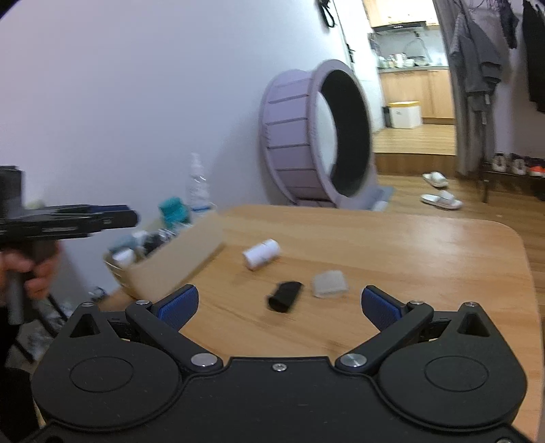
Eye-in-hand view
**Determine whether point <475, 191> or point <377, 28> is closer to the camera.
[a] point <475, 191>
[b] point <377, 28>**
[a] point <475, 191>

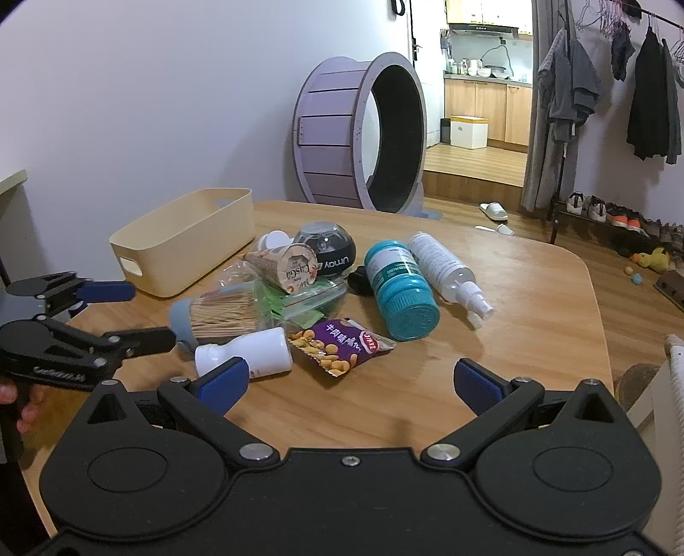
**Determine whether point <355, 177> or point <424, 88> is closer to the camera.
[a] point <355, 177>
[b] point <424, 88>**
[a] point <355, 177>

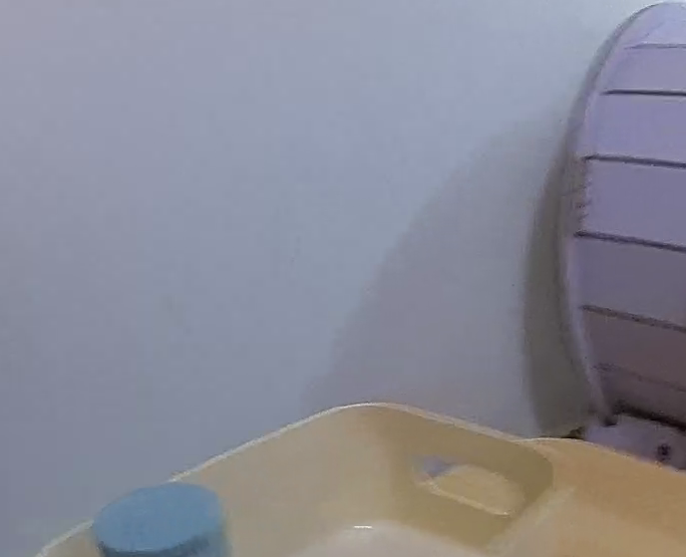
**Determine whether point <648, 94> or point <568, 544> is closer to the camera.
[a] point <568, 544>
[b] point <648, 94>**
[a] point <568, 544>

